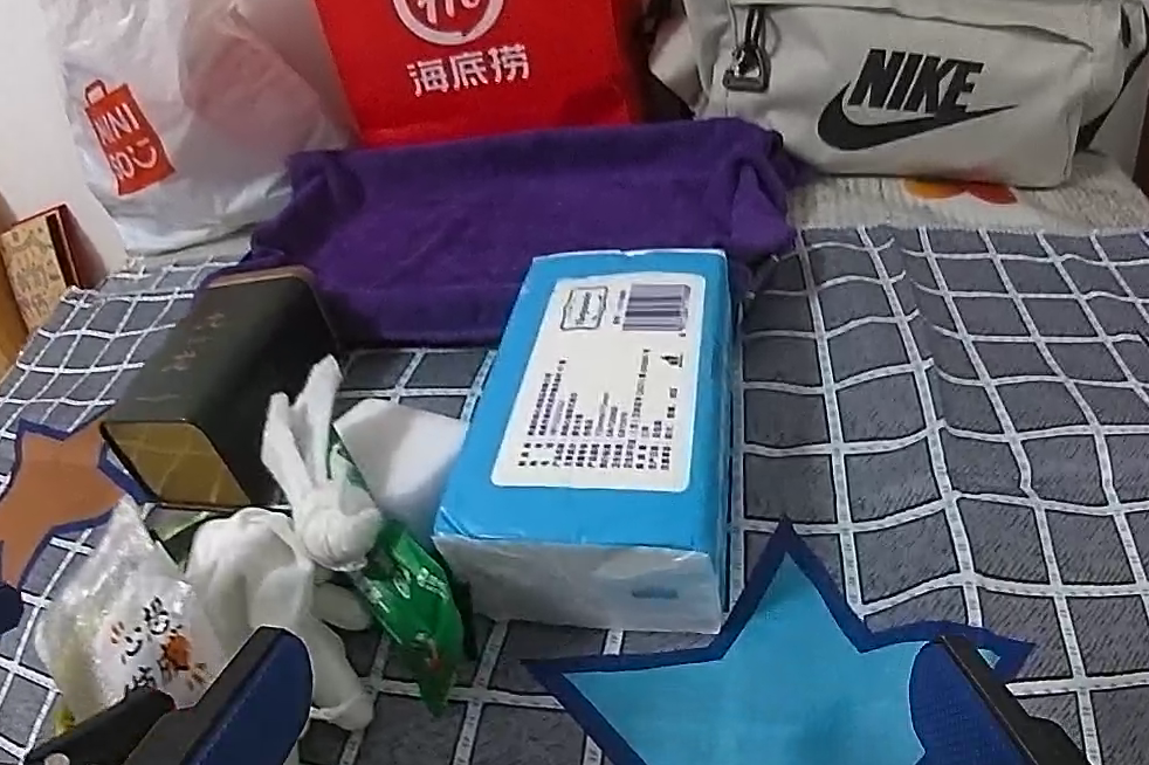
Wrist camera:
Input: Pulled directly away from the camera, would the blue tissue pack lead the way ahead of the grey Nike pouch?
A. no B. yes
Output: A. no
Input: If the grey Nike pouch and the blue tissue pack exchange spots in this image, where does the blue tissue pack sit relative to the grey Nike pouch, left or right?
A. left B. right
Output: B. right
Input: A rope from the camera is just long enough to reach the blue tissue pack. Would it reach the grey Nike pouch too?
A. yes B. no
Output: B. no
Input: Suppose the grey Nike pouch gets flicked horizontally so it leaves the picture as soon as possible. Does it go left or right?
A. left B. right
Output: B. right
